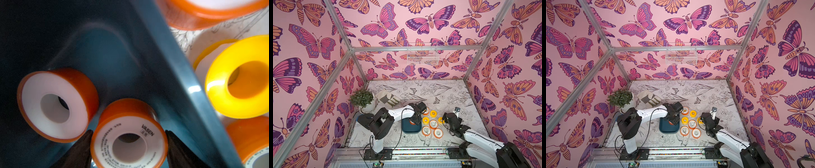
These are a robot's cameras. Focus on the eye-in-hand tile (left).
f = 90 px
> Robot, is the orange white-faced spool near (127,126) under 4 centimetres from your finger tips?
Yes
